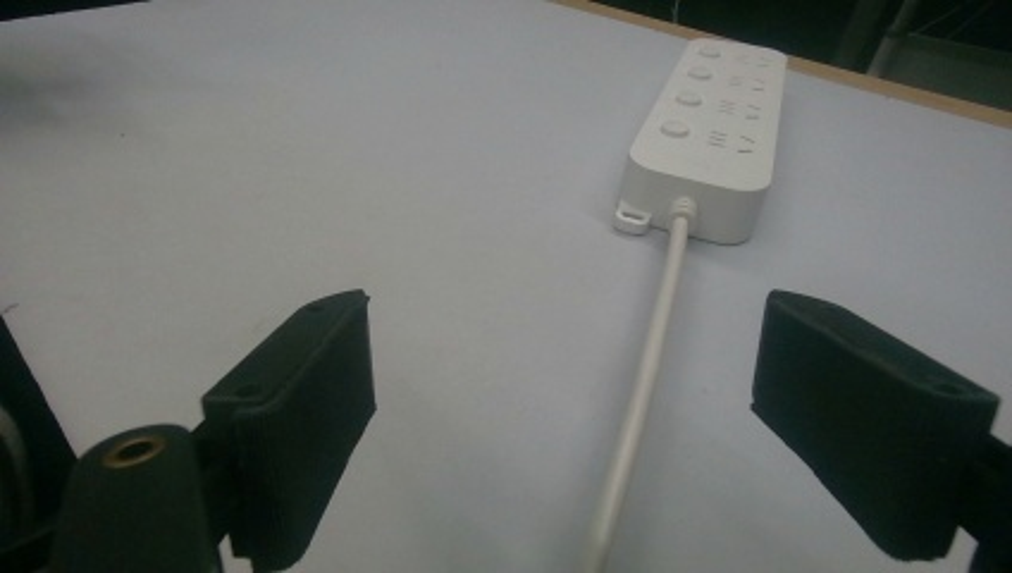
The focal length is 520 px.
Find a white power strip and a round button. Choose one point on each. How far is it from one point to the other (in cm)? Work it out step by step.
White power strip: at (705, 146), depth ≈ 25.5 cm
Round button: at (671, 127), depth ≈ 26.6 cm
Offset across the image ≈ 1.8 cm
Depth offset = 26.6 - 25.5 = 1.1 cm
Straight-line distance = √(offset across the image² + depth offset²) = √(1.8² + 1.1²) = 2.1 cm
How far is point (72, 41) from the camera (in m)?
0.426
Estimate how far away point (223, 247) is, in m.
0.239
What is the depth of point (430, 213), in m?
0.263
